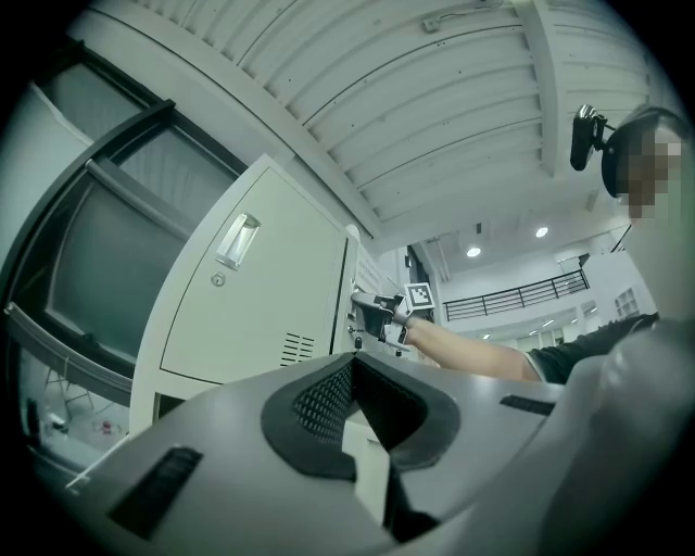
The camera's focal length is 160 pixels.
- sensor-to-point <479, 264> distance (centimeters): 547.4
- line length point <479, 264> to point <481, 310> (centimeters): 178.6
- far object point <242, 288> vs point <277, 218>: point <277, 218>
